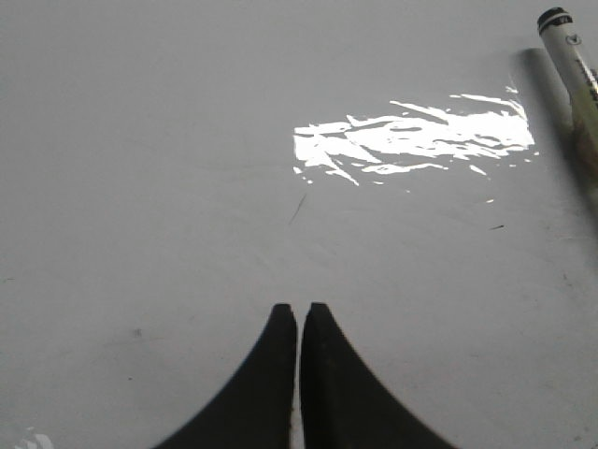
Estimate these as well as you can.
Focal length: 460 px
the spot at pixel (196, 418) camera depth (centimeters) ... 6.7
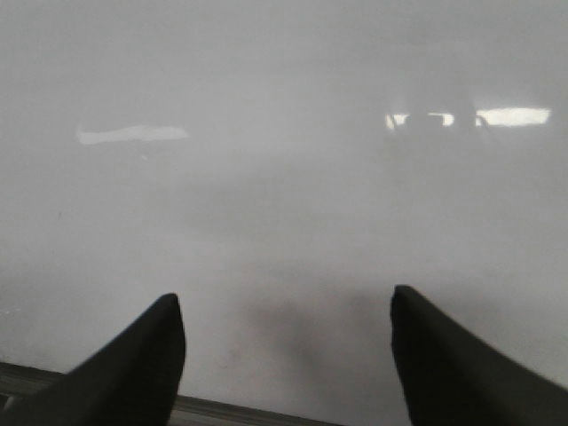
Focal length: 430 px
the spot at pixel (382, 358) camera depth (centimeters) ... 21.3
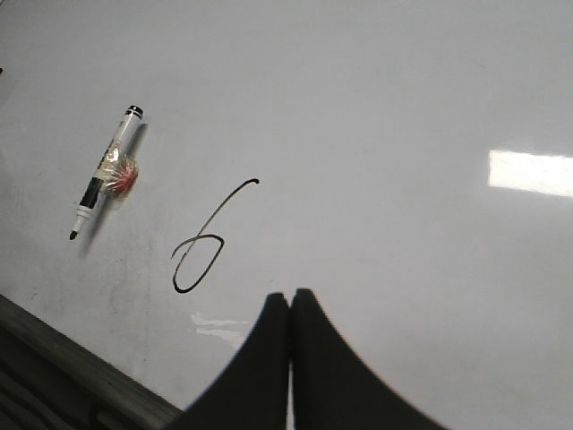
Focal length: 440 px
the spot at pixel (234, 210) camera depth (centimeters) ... 34.7
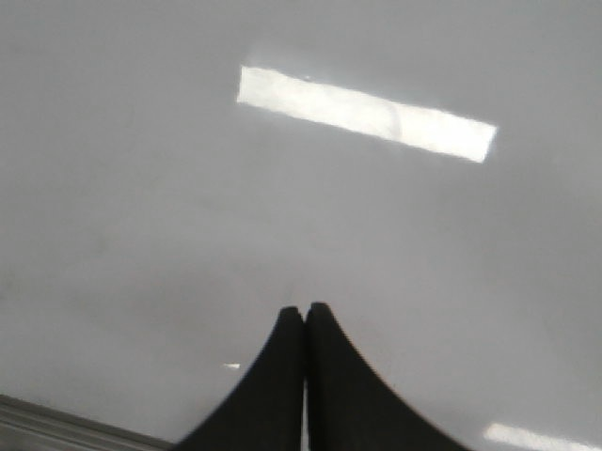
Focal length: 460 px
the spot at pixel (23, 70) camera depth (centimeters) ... 20.4
